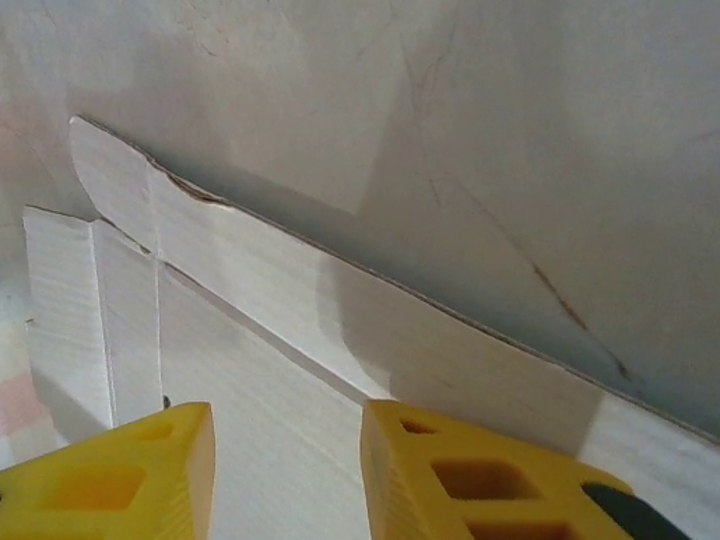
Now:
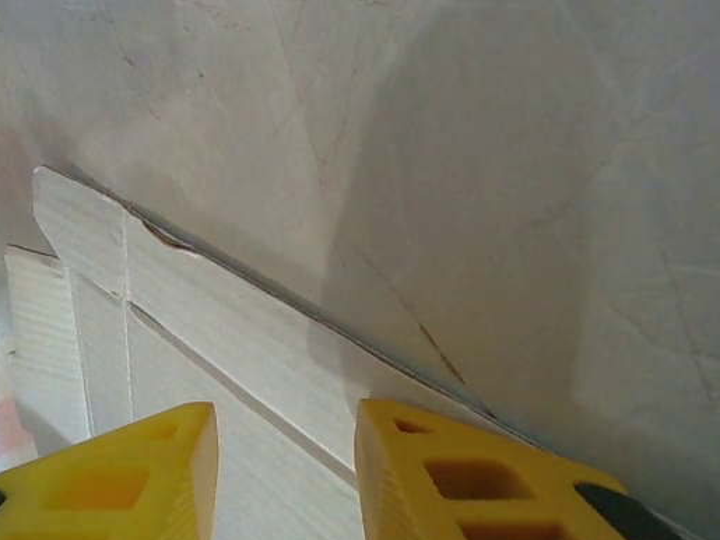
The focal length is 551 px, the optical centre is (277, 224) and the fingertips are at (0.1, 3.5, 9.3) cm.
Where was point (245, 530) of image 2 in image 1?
[290, 501]
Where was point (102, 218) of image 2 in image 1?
[130, 172]
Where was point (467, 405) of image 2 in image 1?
[565, 364]
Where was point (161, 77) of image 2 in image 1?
[217, 6]
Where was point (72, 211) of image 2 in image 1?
[104, 164]
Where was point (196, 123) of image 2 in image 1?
[258, 55]
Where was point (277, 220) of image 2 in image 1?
[356, 158]
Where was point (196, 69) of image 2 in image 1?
out of view
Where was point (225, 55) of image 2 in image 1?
out of view
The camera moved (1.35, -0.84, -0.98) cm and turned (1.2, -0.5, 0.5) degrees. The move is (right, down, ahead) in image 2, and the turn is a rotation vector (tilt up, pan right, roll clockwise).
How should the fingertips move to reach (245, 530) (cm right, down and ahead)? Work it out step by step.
Same point in image 1: (290, 501)
Lens distortion: small
Corrected for the turn = (290, 501) rotated by (-1.2, 0.5, -0.5) degrees = (297, 516)
Disparity in x = 297 - 245 = 52 px
Pixels from centre = 297 - 277 = 20 px
Depth = (focal length * move right - pixels from centre * move ahead) / disparity = (551 * 1.35 - 20 * (-0.98)) / 52 = (743.85 - (-19.6)) / 52 = 763.45 / 52 = 14.7 cm
Right of the camera = (x - centre x) * depth / focal length = (245 - 277) * 14.7 / 551 = -0.9 cm
Down from the camera = (y - centre y) * depth / focal length = (530 - 224) * 14.7 / 551 = 8.2 cm
From the fingertips = (right, down, depth) - fingertips = (-0.9, 8.2, 14.7) - (0.1, 3.5, 9.3) = (-1.0, 4.7, 5.4) cm
Between the fingers? no
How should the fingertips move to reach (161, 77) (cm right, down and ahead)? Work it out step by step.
Same point in image 1: (217, 6)
Lens distortion: small
Corrected for the turn = (217, 6) rotated by (-1.2, 0.5, -0.5) degrees = (220, 20)
Disparity in x = 220 - 161 = 59 px
Pixels from centre = 220 - 277 = -57 px
Depth = (focal length * move right - pixels from centre * move ahead) / disparity = (551 * 1.35 - (-57) * (-0.98)) / 59 = (743.85 - 55.86) / 59 = 687.99 / 59 = 11.7 cm
Right of the camera = (x - centre x) * depth / focal length = (161 - 277) * 11.7 / 551 = -2.5 cm
Down from the camera = (y - centre y) * depth / focal length = (77 - 224) * 11.7 / 551 = -3.1 cm
From the fingertips = (right, down, depth) - fingertips = (-2.5, -3.1, 11.7) - (0.1, 3.5, 9.3) = (-2.6, -6.6, 2.4) cm
Between the fingers? no
